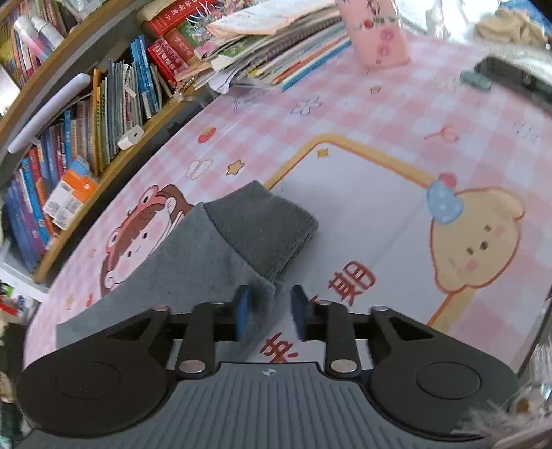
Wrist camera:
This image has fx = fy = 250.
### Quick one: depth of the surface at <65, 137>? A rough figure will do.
0.41 m.

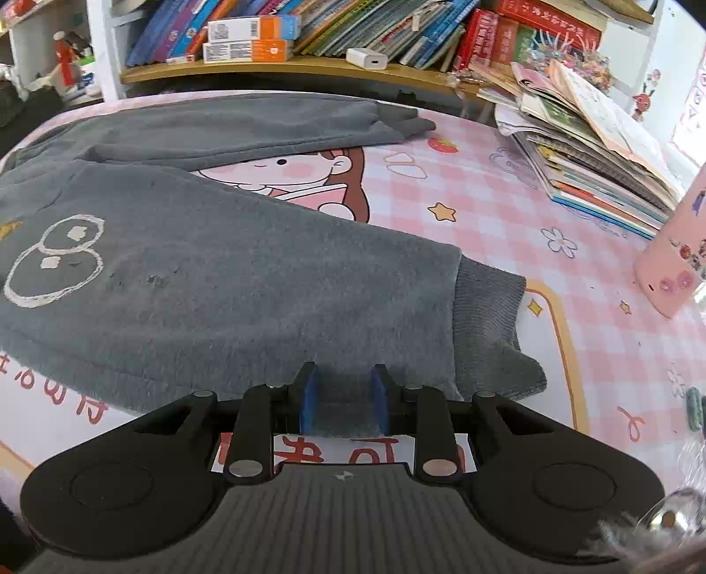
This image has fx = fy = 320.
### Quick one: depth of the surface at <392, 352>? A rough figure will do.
0.16 m.

